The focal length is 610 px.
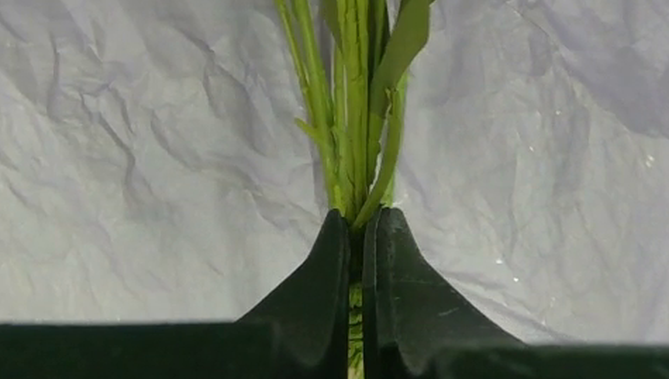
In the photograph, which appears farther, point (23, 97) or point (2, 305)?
point (2, 305)

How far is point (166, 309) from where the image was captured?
0.790 ft

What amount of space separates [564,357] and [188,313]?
0.223m

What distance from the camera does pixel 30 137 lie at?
21.3 centimetres

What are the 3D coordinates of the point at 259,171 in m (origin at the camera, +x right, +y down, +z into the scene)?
(-0.027, -0.007, 0.225)

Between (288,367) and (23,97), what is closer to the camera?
(288,367)

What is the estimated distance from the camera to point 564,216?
22.6cm

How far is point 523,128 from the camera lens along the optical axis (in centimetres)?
21.7

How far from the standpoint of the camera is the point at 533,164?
8.69 inches

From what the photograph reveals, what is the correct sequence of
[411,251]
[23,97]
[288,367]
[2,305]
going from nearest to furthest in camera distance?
1. [288,367]
2. [411,251]
3. [23,97]
4. [2,305]

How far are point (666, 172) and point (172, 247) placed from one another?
7.23 inches

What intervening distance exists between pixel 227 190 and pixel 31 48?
0.266 feet

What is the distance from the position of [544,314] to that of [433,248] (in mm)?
53

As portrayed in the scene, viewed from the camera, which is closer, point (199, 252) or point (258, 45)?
point (258, 45)

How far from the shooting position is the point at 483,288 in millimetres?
240

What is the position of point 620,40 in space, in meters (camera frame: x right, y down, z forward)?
(0.101, -0.052, 0.205)

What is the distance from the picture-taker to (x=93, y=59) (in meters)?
0.209

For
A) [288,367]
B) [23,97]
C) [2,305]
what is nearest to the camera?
[288,367]

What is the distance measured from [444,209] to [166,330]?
7.98 inches

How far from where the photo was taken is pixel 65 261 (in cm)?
23.0

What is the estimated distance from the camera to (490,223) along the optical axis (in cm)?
23.1

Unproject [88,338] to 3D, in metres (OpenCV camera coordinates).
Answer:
(-0.013, 0.008, 0.035)
